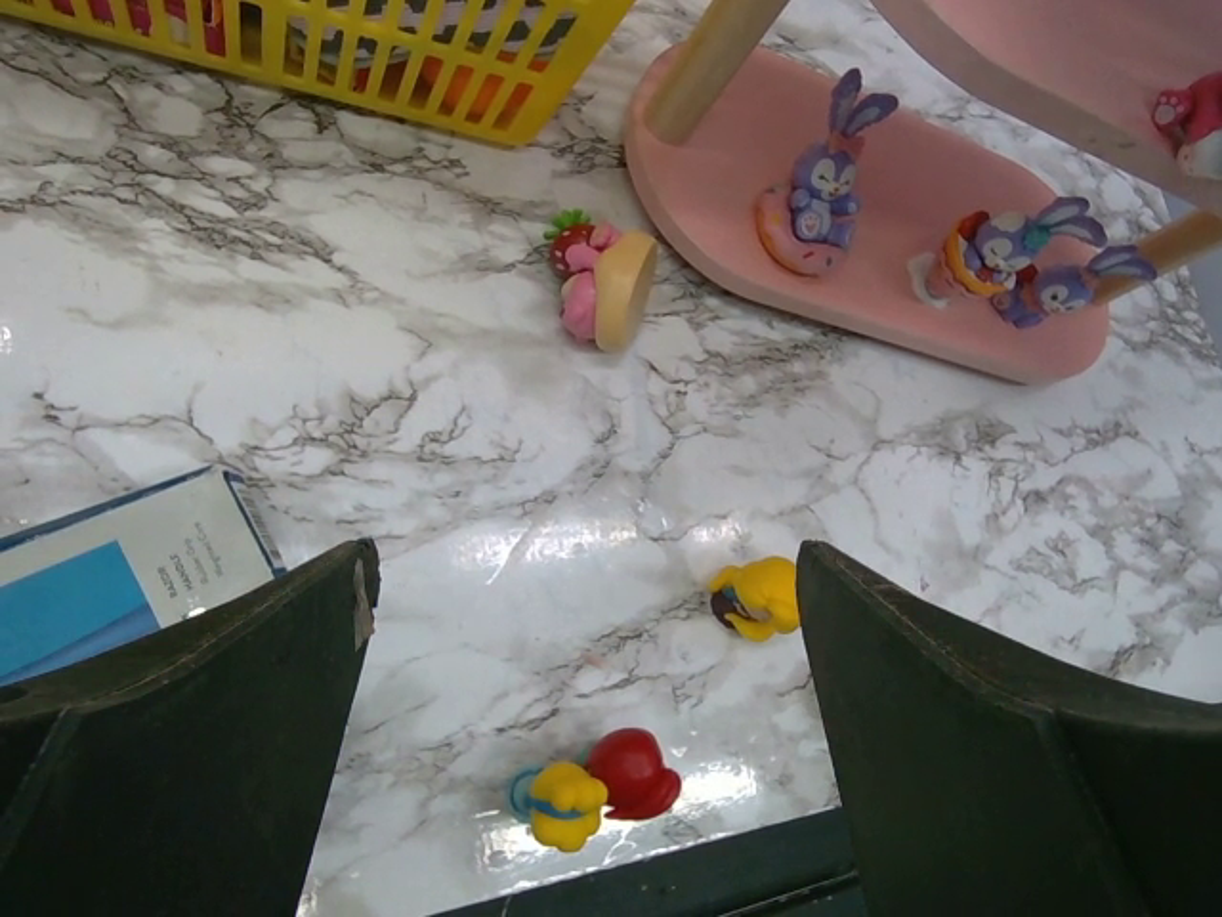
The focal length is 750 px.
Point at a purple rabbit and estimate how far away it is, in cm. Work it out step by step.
Location: (825, 205)
Endpoints: (809, 241), (857, 102)
Span in the image = sqrt((857 - 809)^2 + (241 - 102)^2) = 147 px
True span: about 7.5 cm
Distance = focal length * true span / span in the image = 750 * 7.5 / 147 = 38.3 cm
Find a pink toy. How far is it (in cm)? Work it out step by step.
Location: (1186, 115)
Endpoints: (1186, 88), (1186, 172)
Span in the image = 172 - 88 = 84 px
True span: about 3.5 cm
Distance = focal length * true span / span in the image = 750 * 3.5 / 84 = 31.2 cm
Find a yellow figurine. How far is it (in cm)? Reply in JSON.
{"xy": [753, 600], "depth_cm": 35.0}
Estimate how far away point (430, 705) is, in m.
0.32
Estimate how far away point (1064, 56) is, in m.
0.30
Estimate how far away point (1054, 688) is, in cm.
7.6
